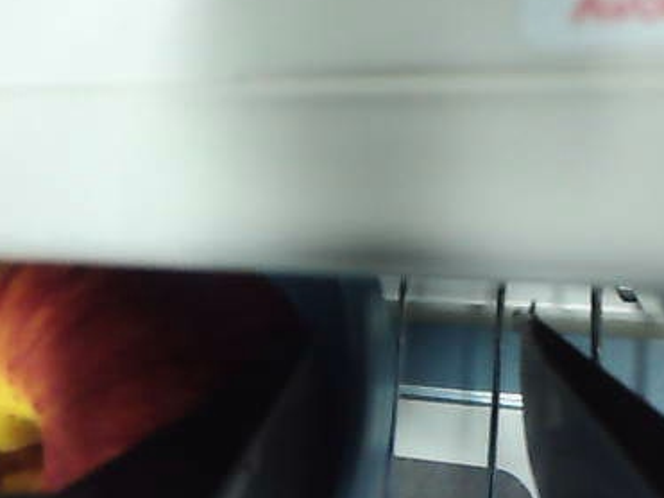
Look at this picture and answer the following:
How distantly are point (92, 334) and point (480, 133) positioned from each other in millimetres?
97

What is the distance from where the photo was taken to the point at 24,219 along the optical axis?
0.066m

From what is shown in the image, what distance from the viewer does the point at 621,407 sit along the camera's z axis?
0.098m

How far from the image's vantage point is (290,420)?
0.108 m

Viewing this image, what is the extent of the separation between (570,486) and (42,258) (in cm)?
7.2

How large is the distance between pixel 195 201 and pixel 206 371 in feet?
0.242

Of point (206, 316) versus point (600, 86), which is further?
point (206, 316)

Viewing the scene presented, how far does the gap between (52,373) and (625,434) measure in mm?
86

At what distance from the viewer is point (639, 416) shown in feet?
0.314

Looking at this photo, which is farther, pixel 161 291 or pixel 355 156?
pixel 161 291

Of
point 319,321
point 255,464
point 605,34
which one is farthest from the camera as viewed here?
point 319,321

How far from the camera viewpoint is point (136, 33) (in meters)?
0.062

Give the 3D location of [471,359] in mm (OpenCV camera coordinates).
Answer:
(40, 31, 230)

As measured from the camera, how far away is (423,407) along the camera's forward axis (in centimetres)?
24.6

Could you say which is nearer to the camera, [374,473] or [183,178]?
[183,178]

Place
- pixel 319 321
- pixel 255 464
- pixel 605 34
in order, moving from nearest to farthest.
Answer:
pixel 605 34 < pixel 255 464 < pixel 319 321

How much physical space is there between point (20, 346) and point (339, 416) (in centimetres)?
5.1

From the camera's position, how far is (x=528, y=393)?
12.2 centimetres

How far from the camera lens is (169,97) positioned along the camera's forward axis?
6.0 cm

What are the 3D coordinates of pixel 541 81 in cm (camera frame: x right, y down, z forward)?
(1.3, -1.0, 4.9)

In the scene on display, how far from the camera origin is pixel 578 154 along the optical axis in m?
0.048

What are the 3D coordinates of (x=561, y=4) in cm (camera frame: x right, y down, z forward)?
(1.4, -1.5, 4.8)

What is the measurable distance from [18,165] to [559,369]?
7.3 centimetres
